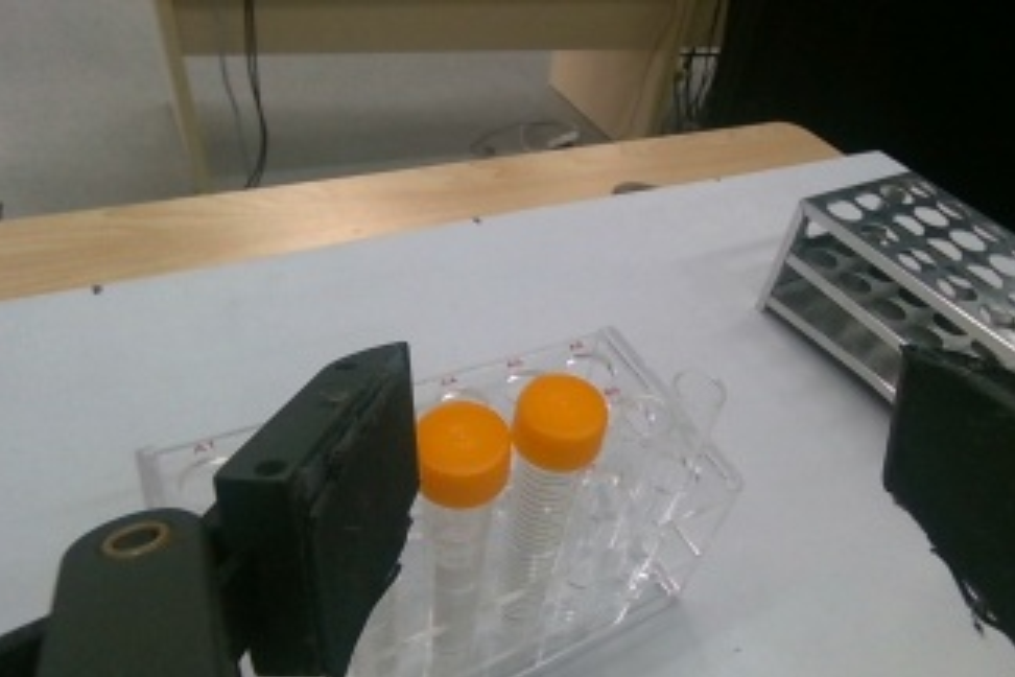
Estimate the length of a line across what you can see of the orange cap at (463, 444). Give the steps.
Physical size: about 2.2 cm
Opposite edges: (463, 402), (463, 506)
Size in pixels = 506 - 402 = 104 px
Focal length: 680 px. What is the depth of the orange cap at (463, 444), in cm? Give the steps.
Depth = focal length * physical size / size in pixels = 680 * 2.2 / 104 = 14.4 cm
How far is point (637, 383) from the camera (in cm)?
23.5
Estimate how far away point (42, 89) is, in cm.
175.7
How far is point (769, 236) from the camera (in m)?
0.465
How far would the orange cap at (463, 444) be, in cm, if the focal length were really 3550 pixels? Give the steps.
Depth = focal length * physical size / size in pixels = 3550 * 2.2 / 104 = 75.1 cm
